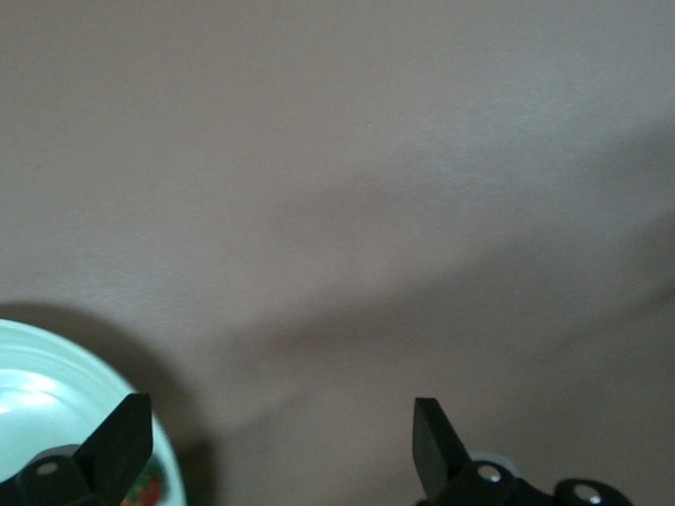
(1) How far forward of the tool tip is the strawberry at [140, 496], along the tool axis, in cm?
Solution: 3.3
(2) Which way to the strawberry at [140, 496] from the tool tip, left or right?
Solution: left
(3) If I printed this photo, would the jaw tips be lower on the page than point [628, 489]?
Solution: no
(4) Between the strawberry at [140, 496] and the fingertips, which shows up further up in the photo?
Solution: the fingertips
